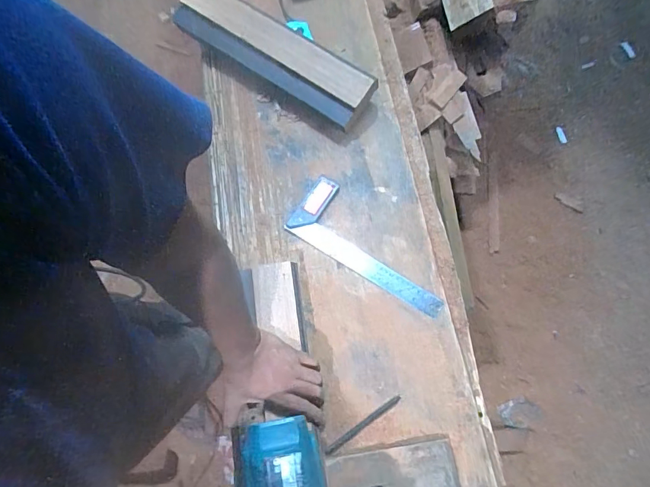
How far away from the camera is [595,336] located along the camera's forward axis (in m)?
1.53

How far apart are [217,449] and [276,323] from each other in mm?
817

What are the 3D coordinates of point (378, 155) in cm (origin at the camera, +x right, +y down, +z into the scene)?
(10.3, -16.9, 82.4)

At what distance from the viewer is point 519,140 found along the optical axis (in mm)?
1838

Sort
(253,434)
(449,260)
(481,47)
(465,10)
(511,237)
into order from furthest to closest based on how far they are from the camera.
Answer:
(511,237)
(481,47)
(465,10)
(449,260)
(253,434)

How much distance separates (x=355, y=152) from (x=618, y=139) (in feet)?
5.23

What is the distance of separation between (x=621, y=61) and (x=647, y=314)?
126.2 cm

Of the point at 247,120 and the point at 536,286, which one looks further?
the point at 536,286

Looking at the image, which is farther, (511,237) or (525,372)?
(511,237)

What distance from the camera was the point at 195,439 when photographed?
4.089ft

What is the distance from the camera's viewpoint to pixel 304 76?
31.92 inches

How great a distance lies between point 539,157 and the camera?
1.82 meters

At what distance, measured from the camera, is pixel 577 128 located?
1845 millimetres

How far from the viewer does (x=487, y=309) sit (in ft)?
4.99

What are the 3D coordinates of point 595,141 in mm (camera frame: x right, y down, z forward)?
(1148, -432, 1820)

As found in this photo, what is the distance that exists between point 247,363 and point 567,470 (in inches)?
53.39

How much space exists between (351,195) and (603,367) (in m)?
1.28

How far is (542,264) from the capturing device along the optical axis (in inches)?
64.16

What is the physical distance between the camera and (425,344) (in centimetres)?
69.8

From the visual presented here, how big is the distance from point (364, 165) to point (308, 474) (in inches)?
20.67

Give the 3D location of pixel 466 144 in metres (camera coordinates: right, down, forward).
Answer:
(0.375, -0.263, 1.136)

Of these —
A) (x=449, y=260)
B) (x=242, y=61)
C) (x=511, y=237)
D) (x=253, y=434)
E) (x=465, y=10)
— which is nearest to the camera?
(x=253, y=434)
